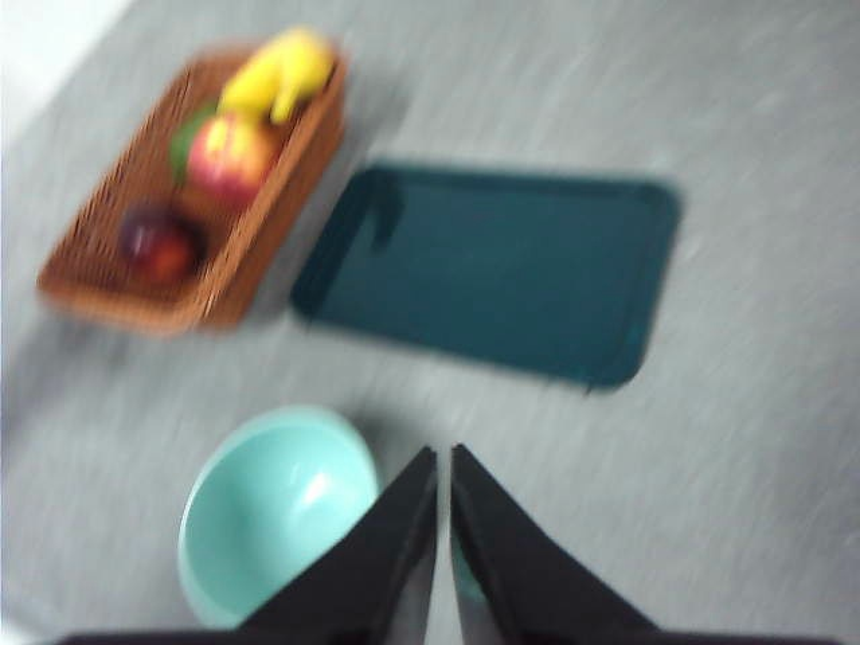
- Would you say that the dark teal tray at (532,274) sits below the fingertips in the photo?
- no
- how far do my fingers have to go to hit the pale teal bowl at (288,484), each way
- left by 3.9 in, then down by 6.7 in, then forward by 8.8 in
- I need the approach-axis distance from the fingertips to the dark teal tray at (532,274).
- 11.6 in
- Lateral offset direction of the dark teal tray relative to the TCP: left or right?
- right
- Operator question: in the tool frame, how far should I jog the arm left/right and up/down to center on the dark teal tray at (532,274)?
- right by 2.5 in, then down by 1.9 in
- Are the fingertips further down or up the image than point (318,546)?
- up
